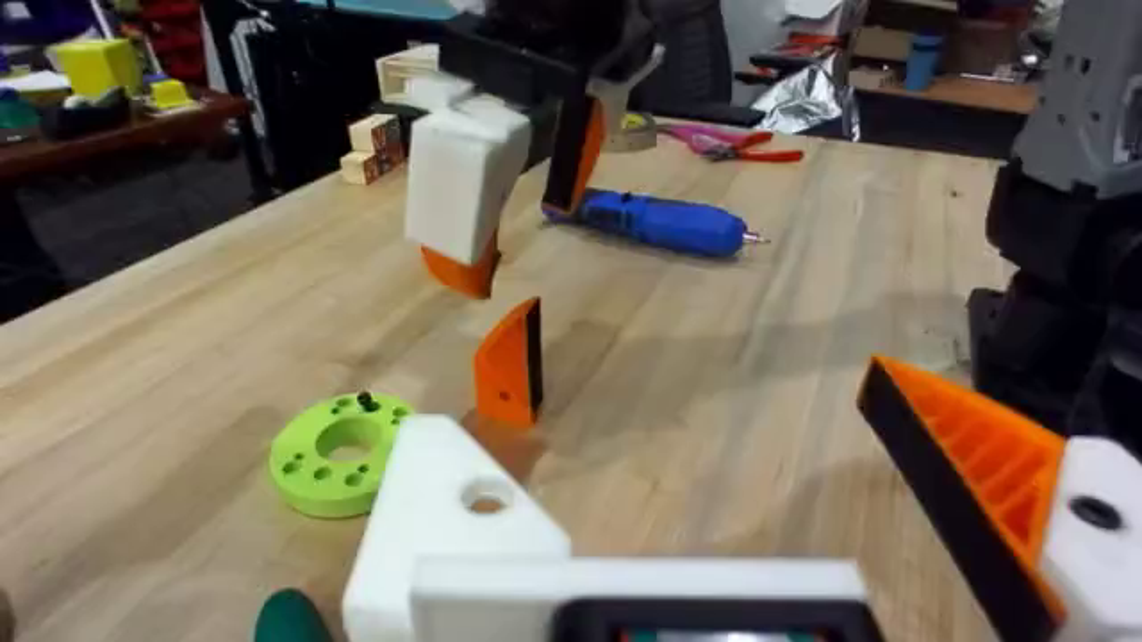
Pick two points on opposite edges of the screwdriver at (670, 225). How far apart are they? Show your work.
Real size ≈ 4.4 cm
Endpoints: (667, 248), (674, 201)
Size in pixels = √((674 - 667)² + (248 - 201)²) = 48 px
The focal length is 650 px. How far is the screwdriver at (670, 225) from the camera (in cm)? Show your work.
Distance from the camera = focal length · real size / size in pixels = 650 · 4.4 / 48 = 59.6 cm
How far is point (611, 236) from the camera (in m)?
0.648
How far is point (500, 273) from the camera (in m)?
0.586
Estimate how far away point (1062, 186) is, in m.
0.347
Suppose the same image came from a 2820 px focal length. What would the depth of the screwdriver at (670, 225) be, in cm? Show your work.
Distance from the camera = focal length · real size / size in pixels = 2820 · 4.4 / 48 = 258.5 cm
